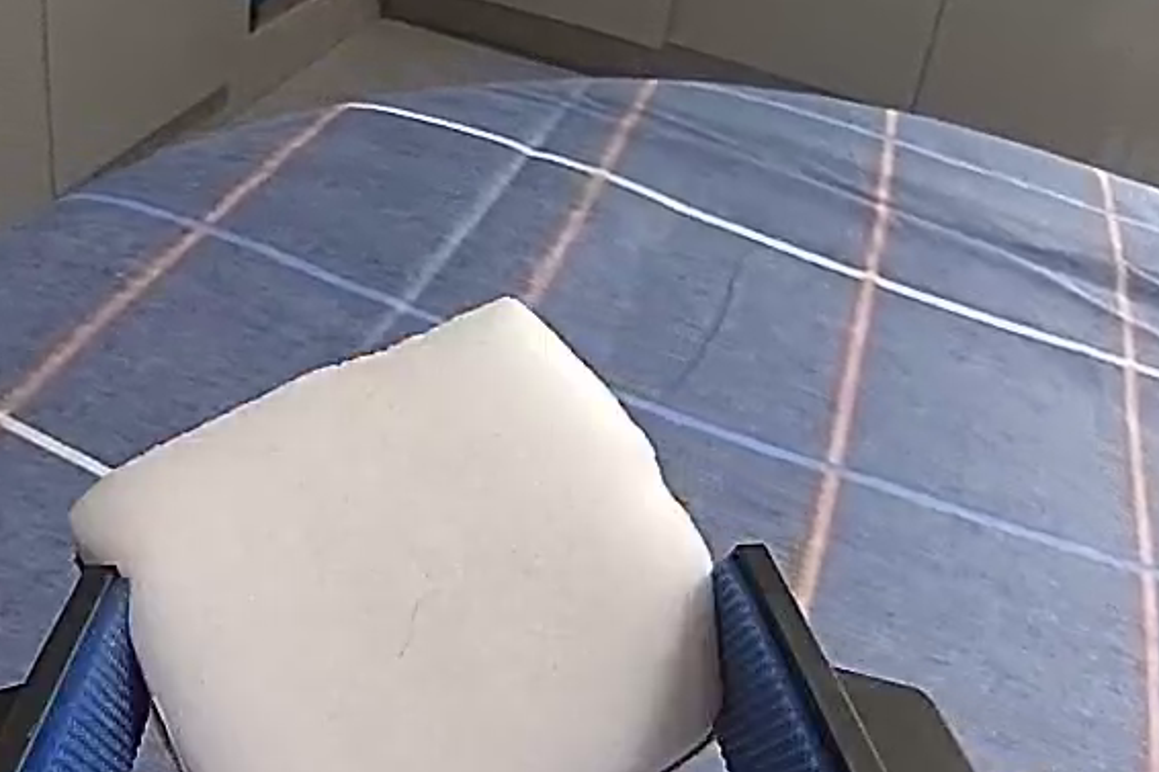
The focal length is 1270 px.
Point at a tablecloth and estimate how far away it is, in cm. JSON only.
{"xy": [1143, 478], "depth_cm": 30.4}
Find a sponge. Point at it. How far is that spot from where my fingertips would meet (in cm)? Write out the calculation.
Where the fingertips would meet: pixel (423, 613), depth: about 12.9 cm
Sponge: pixel (416, 611), depth: about 11.5 cm
Ahead = object depth - fingertip depth = 11.5 - 12.9 = -1.4 cm
Right of the fingertips: about -0.1 cm
Down from the fingertips: about -0.4 cm
Distance = sqrt(ahead^2 + right^2 + down^2) = sqrt((-1.4)^2 + (-0.1)^2 + (-0.4)^2) = 1.5 cm
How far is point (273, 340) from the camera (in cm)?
31.2
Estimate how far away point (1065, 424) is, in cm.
32.0
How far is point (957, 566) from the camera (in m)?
0.275
